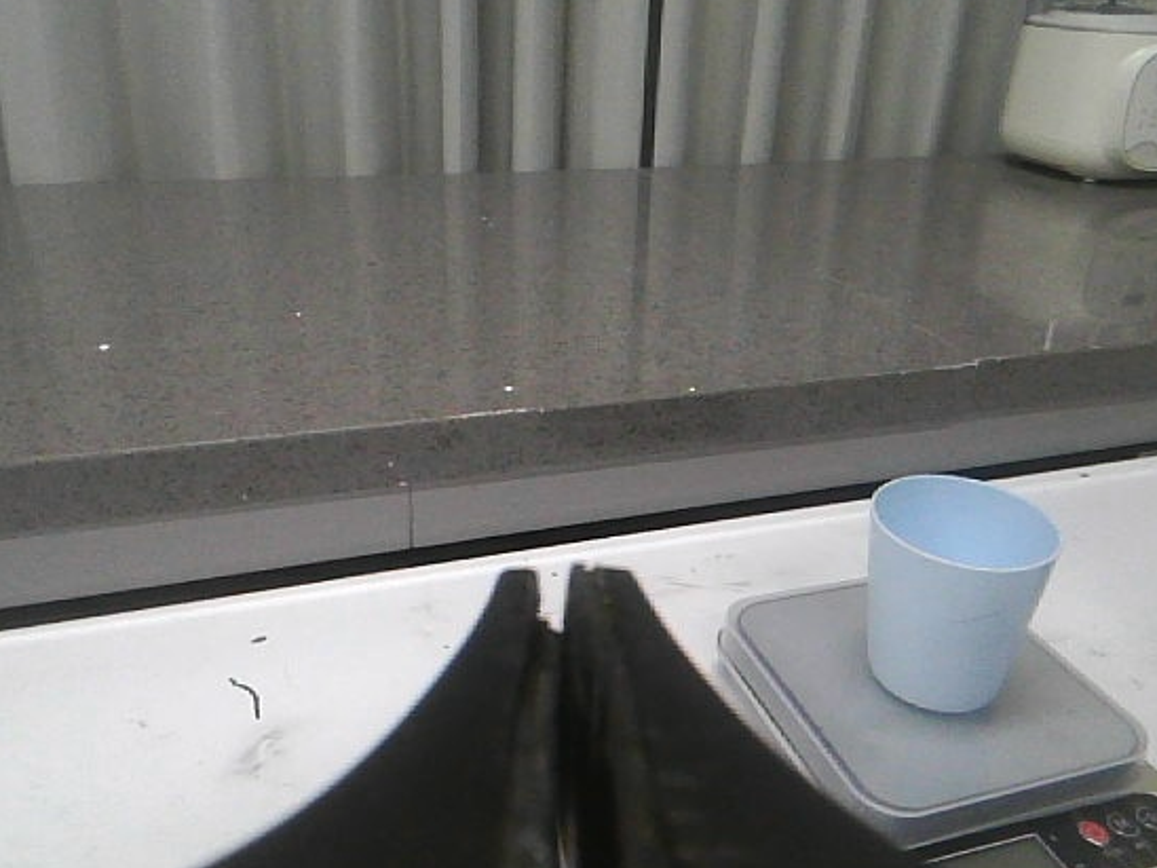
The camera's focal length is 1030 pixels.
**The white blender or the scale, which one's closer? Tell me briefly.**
The scale is closest.

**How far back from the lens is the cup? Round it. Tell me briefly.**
I'd say 42 centimeters.

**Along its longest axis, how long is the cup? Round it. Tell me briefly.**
Looks like 10 centimeters.

